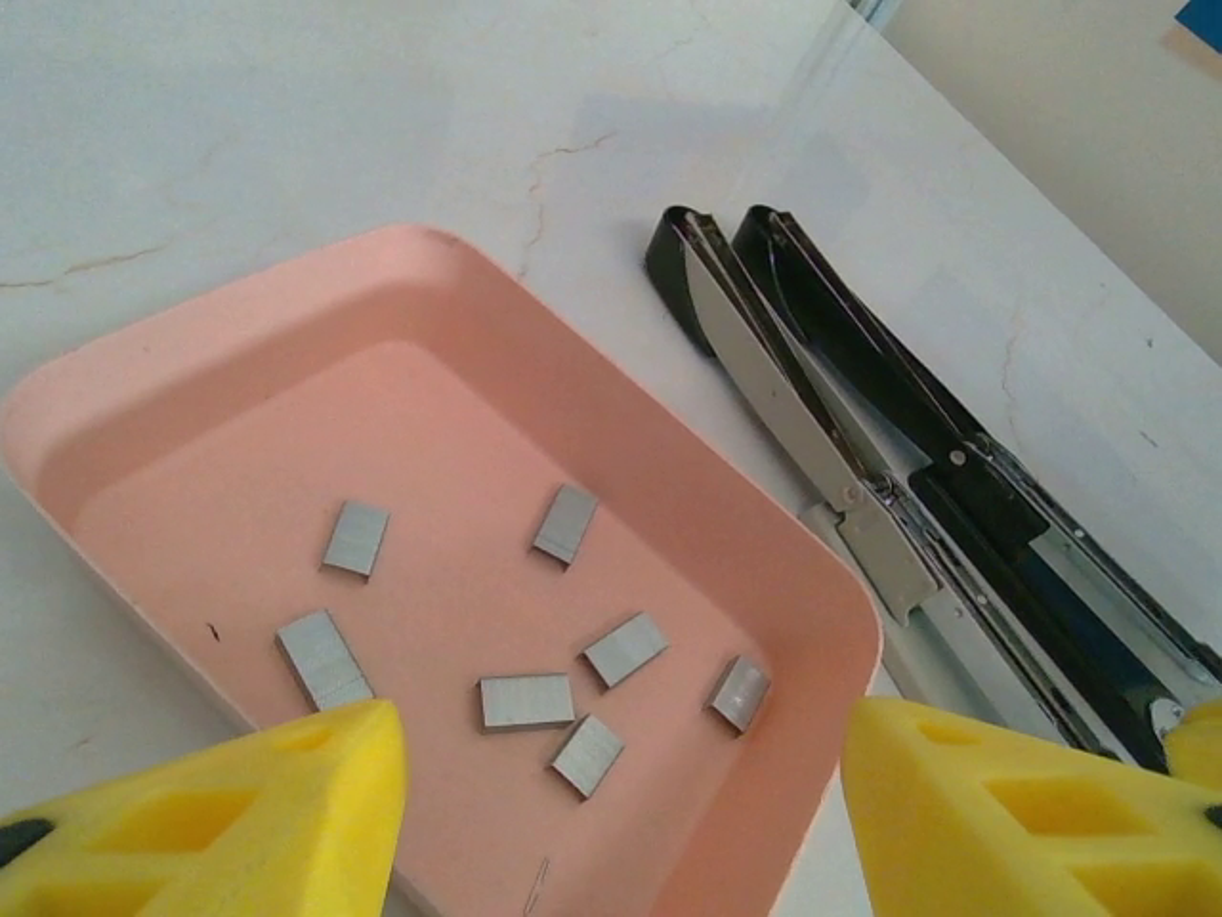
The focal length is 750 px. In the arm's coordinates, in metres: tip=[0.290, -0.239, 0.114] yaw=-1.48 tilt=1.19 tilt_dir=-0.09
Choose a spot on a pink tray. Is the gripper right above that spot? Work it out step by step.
Pink tray: at (384, 371)
Where the gripper would land: (444, 885)
Error right in the image ≈ -0.041 m
Error up in the image ≈ 0.138 m
Image right, in the arm's axes = (cos(yaw), sin(yaw)) = (cos(-1.48), sin(-1.48)) = (0.091, -0.996)
Image up, in the arm's axes = (-sin(yaw), cos(yaw)) = (0.996, 0.091)
Move = error right · image right + error up · image up = -0.041 · (0.091, -0.996) + 0.138 · (0.996, 0.091) = (0.134, 0.053) m
New position = tip + move = (0.290, -0.239) + (0.134, 0.053) = (0.424, -0.186) m
Distance to move = √(0.134² + 0.053²) = 0.144 m
Lined up (within 0.02 m)? 0.144 ≥ 0.02, so no
